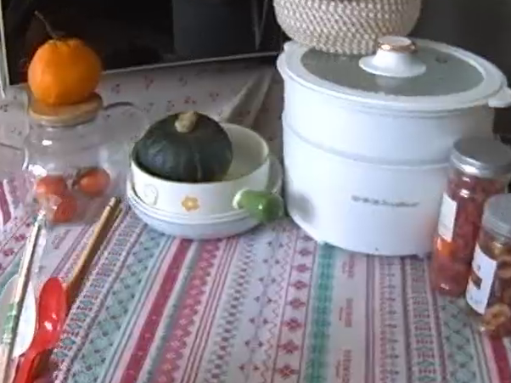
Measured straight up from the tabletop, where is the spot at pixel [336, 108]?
16.6 cm
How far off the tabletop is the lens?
36.5 cm
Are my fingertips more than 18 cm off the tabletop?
yes
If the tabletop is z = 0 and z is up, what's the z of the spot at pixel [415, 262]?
0.0 cm
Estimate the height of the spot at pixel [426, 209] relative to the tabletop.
7.1 cm
